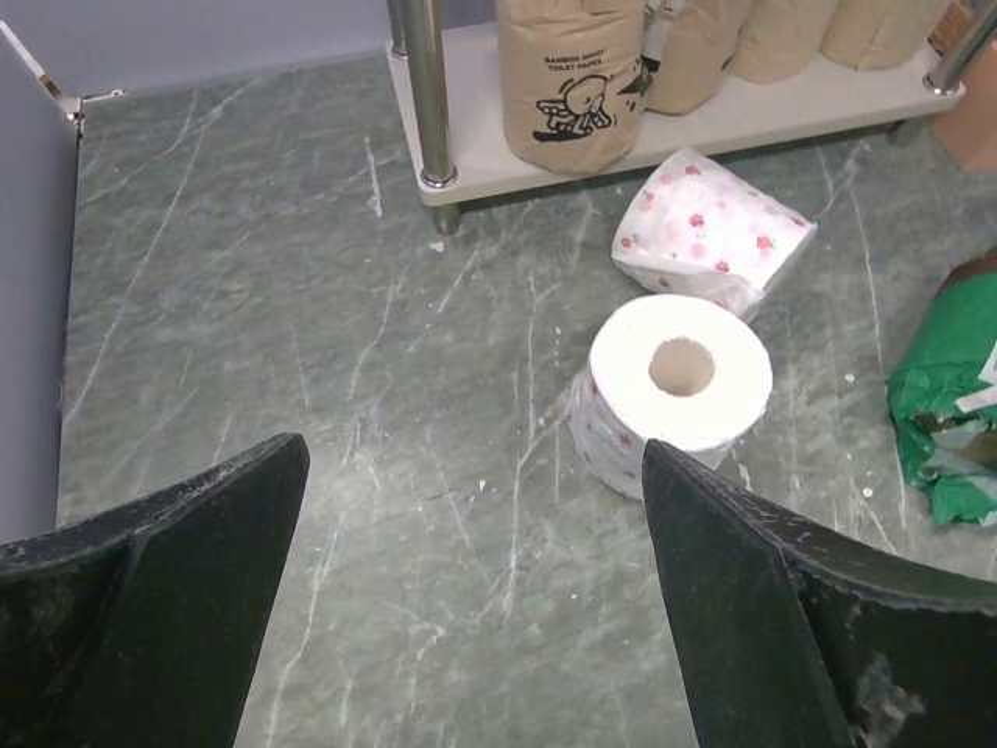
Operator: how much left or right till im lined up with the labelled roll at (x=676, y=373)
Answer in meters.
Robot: right by 0.109 m
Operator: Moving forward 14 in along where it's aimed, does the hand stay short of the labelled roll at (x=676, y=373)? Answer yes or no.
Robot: no
